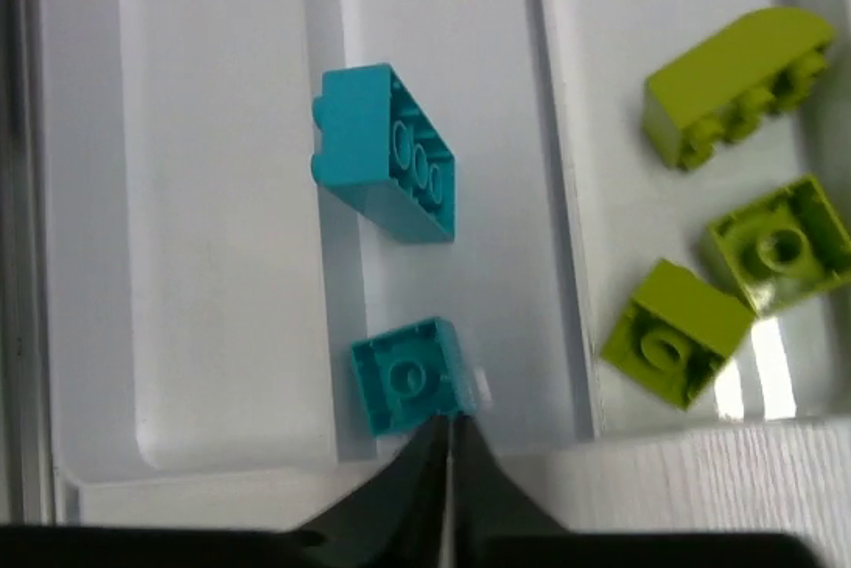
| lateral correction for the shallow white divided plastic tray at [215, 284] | left |
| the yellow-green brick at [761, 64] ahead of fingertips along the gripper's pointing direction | 87mm |
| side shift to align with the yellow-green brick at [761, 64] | 84mm to the right |
